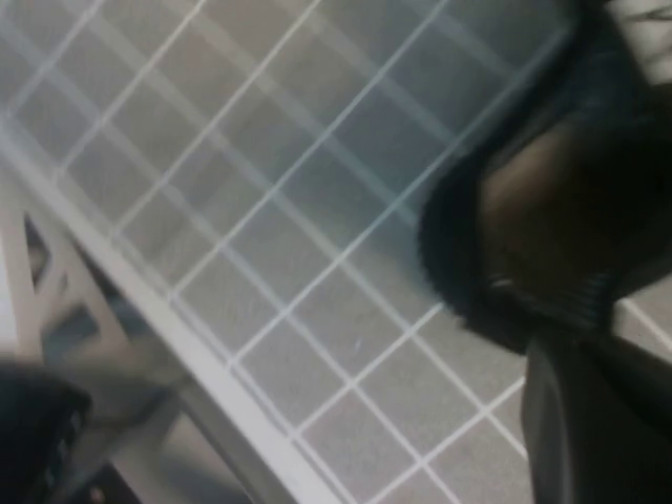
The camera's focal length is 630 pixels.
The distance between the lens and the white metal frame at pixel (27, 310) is thirty-five centimetres.
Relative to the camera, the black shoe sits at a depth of twenty-seven centimetres.
